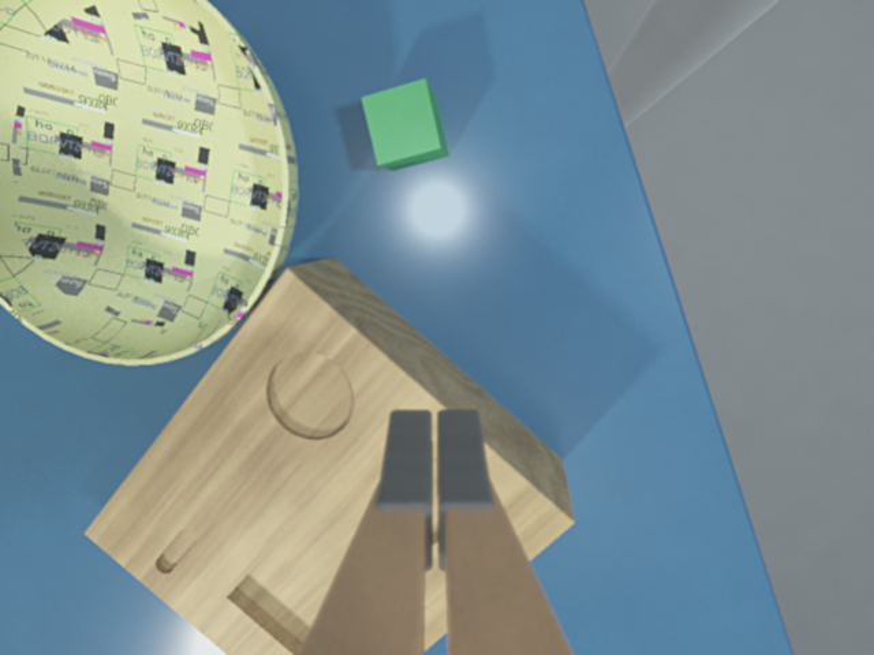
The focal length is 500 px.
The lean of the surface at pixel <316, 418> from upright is 90 degrees.
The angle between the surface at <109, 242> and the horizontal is 0 degrees.
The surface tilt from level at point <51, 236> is 37 degrees.
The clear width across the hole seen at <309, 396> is 3.9 centimetres.
